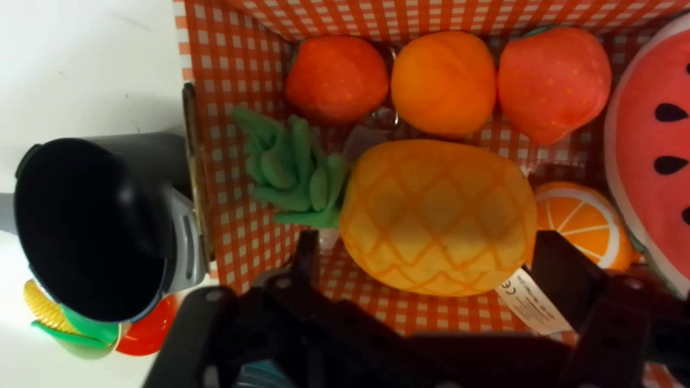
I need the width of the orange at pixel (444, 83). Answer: 5.3 cm
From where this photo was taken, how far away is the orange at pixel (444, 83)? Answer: 19.5 cm
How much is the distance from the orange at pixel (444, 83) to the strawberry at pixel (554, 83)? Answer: 4.9 cm
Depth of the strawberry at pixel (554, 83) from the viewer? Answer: 18.3 cm
